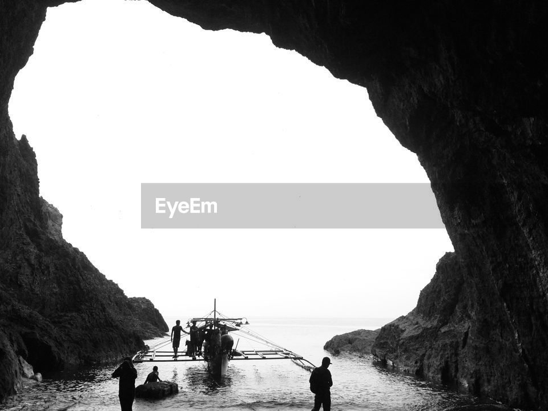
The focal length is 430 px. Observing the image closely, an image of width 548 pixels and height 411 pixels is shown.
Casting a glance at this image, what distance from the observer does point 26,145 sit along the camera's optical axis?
42518 millimetres

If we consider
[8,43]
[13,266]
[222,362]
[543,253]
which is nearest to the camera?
[543,253]

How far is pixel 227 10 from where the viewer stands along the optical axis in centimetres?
1717

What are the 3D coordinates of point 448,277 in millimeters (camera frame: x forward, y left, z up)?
(31214, -12490, -5173)

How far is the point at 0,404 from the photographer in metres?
15.0

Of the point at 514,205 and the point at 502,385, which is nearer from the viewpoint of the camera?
the point at 514,205

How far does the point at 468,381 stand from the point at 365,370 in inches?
413

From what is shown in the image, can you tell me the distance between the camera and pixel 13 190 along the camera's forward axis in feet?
114

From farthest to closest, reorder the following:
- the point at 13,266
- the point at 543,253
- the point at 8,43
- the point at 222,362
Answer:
the point at 13,266, the point at 222,362, the point at 8,43, the point at 543,253

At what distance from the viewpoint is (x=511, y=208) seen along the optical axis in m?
13.5

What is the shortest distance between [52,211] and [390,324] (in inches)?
1695

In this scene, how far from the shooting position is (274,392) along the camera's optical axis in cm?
1961

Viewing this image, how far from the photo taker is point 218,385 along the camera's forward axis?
21595mm

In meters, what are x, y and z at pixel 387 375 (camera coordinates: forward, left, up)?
(27.24, -7.11, -10.70)

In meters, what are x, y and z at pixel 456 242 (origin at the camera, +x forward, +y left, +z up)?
(16.82, -7.03, -1.42)

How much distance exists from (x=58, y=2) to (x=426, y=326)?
29150 millimetres

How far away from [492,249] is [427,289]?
2031 cm

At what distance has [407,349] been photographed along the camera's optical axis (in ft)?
99.8

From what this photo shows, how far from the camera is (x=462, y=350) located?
79.1ft

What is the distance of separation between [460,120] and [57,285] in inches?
1370

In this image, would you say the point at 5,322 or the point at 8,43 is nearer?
the point at 8,43

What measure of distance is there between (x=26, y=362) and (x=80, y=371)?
11.3ft

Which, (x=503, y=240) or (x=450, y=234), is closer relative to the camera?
(x=503, y=240)
